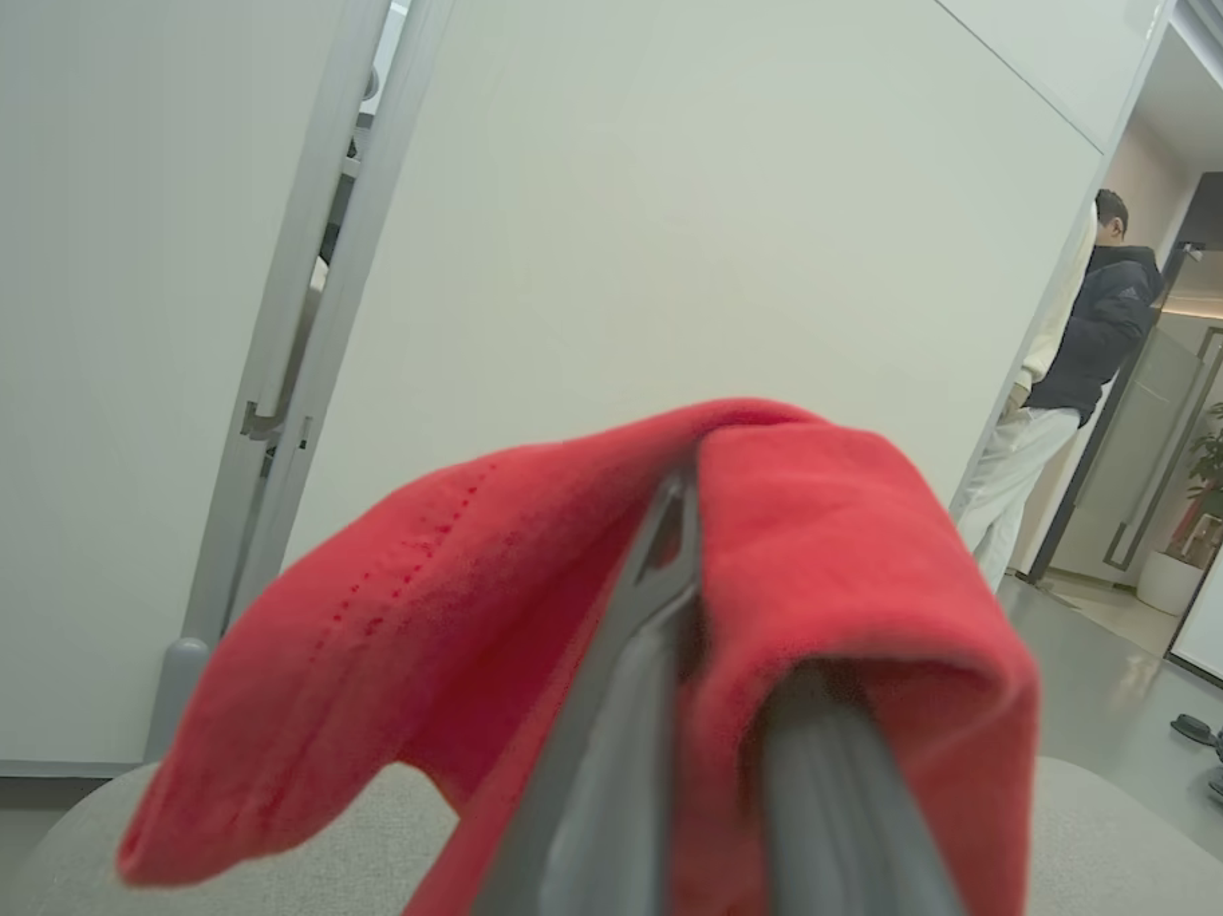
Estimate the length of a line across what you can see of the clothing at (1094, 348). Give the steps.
Actual span ≈ 53.8 cm
Edge pixels: (1069, 406), (1139, 247)
Span in pixels = √((1139 − 1069)² + (406 − 247)²) = 174 px
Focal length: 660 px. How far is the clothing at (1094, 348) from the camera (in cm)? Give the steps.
Distance from the camera = focal length × actual span / span in pixels = 660 × 53.8 / 174 = 204.1 cm
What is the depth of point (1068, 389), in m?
2.17
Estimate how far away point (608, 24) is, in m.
0.70
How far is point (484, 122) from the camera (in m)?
0.68
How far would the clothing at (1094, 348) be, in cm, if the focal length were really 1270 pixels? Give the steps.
Distance from the camera = focal length × actual span / span in pixels = 1270 × 53.8 / 174 = 392.7 cm
